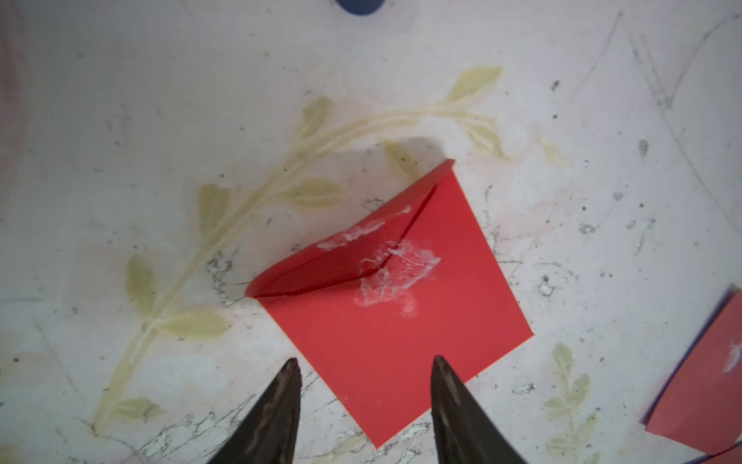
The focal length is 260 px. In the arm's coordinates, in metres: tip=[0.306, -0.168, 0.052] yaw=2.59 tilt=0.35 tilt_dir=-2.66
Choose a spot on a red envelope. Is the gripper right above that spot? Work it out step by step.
Red envelope: pixel (393, 306)
Going straight down, the gripper lands at: (352, 319)
Error right in the picture ~ 0.022 m
Error up in the picture ~ 0.005 m
Picture right, in the arm's axes = (cos(yaw), sin(yaw)) = (cos(2.59), sin(2.59)) = (-0.852, 0.524)
Picture up, in the arm's axes = (-sin(yaw), cos(yaw)) = (-0.524, -0.852)
Move = error right * picture right + error up * picture up = 0.022 * (-0.852, 0.524) + 0.005 * (-0.524, -0.852) = (-0.021, 0.007) m
Target = tip + move = (0.306, -0.168) + (-0.021, 0.007) = (0.285, -0.161) m
Distance to move = sqrt((-0.021)**2 + 0.007**2) = 0.022 m
Lined up (within 0.02 m)? 0.022 >= 0.02, so no
